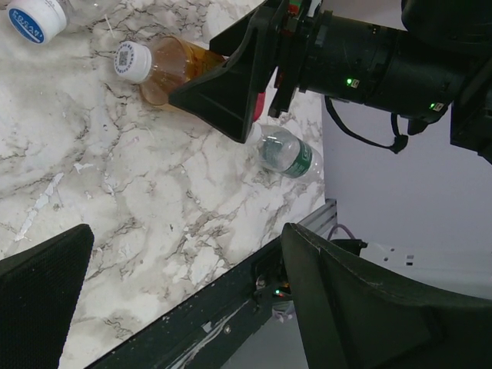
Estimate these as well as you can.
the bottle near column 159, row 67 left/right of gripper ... left
